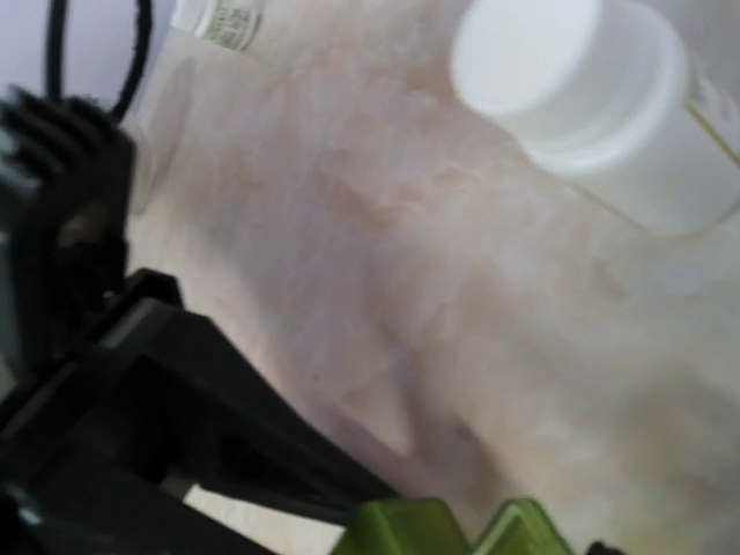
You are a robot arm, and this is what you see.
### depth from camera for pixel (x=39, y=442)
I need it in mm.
roughly 130 mm

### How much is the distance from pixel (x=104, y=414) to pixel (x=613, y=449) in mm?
roughly 123 mm

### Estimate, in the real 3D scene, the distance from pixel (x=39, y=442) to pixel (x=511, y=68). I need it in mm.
roughly 132 mm

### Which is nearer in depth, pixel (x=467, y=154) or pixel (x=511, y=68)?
pixel (x=511, y=68)

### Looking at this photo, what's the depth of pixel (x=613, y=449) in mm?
roughly 118 mm

